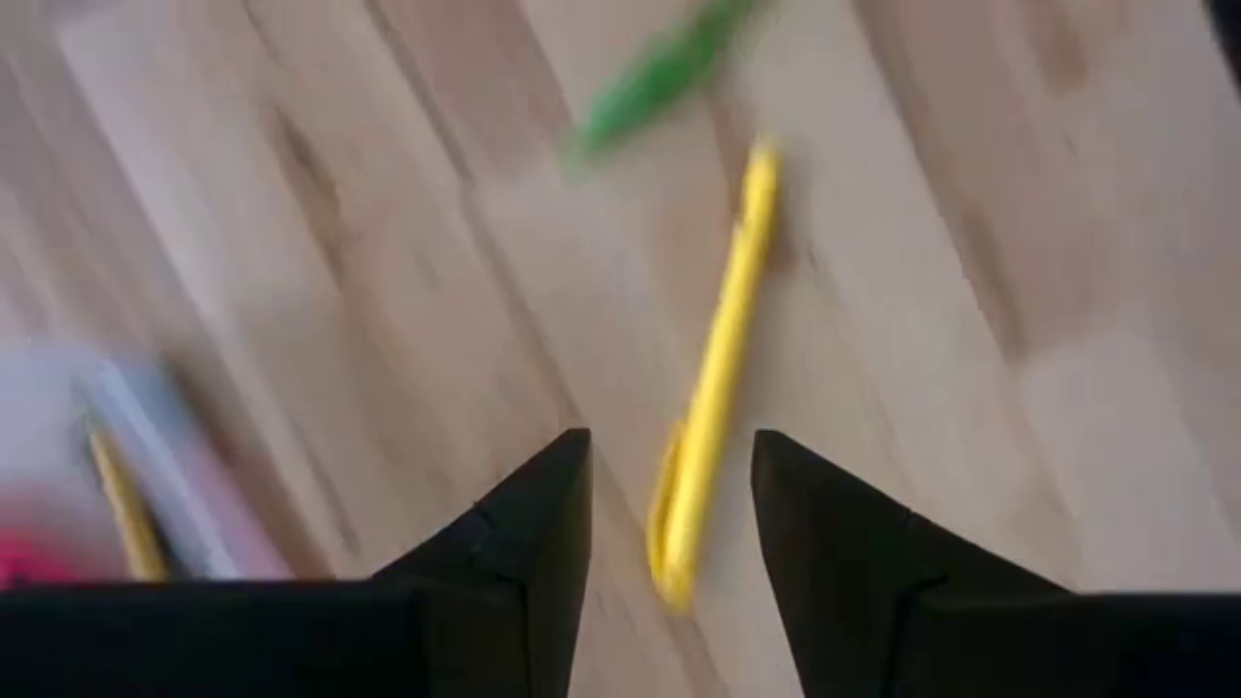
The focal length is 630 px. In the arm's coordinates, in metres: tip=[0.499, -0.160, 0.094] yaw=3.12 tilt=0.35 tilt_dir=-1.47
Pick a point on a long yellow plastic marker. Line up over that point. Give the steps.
Long yellow plastic marker: at (691, 458)
Where the gripper would land: (671, 417)
Offset right in the image ≈ 0.005 m
Offset up in the image ≈ -0.011 m
Image right, in the arm's axes = (cos(yaw), sin(yaw)) = (cos(3.12), sin(3.12)) = (-1.000, 0.022)
Image up, in the arm's axes = (-sin(yaw), cos(yaw)) = (-0.022, -1.000)
Move = offset right × image right + offset up × image up = 0.005 × (-1.000, 0.022) + (-0.011) × (-0.022, -1.000) = (-0.005, 0.011) m
Goal = tip + move = (0.499, -0.160) + (-0.005, 0.011) = (0.494, -0.149) m
Distance to move = √((-0.005)² + 0.011²) = 0.012 m
Lined up to begin with (within 0.02 m)? 0.012 < 0.02, so yes
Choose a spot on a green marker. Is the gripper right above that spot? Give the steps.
Green marker: at (673, 66)
Where the gripper would land: (671, 417)
Offset right in the image ≈ 0.000 m
Offset up in the image ≈ 0.102 m
Image right, in the arm's axes = (cos(yaw), sin(yaw)) = (cos(3.12), sin(3.12)) = (-1.000, 0.022)
Image up, in the arm's axes = (-sin(yaw), cos(yaw)) = (-0.022, -1.000)
Move = offset right × image right + offset up × image up = 0.000 × (-1.000, 0.022) + 0.102 × (-0.022, -1.000) = (-0.002, -0.102) m
Goal = tip + move = (0.499, -0.160) + (-0.002, -0.102) = (0.497, -0.262) m
Distance to move = √((-0.002)² + (-0.102)²) = 0.102 m
Lined up (within 0.02 m)? 0.102 ≥ 0.02, so no
